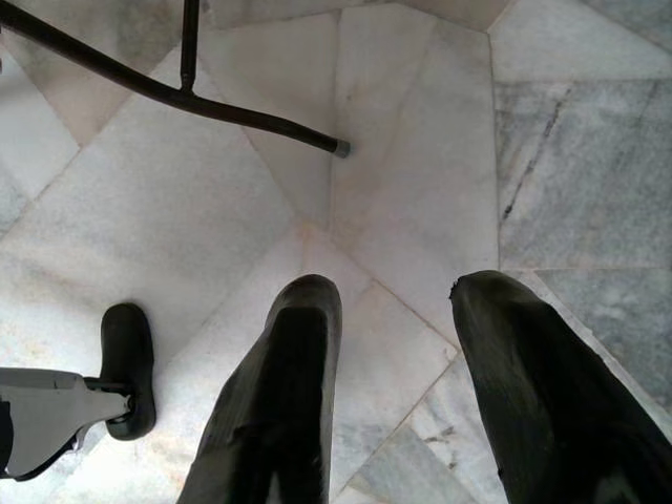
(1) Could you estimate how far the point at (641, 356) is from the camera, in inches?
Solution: That's 24.9 in.
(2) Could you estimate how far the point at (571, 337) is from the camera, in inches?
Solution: That's 2.9 in.
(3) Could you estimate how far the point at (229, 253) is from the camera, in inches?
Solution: That's 25.5 in.
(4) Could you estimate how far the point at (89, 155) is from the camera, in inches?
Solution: That's 25.4 in.
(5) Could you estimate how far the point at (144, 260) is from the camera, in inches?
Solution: That's 25.6 in.
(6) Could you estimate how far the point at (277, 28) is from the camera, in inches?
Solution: That's 25.1 in.
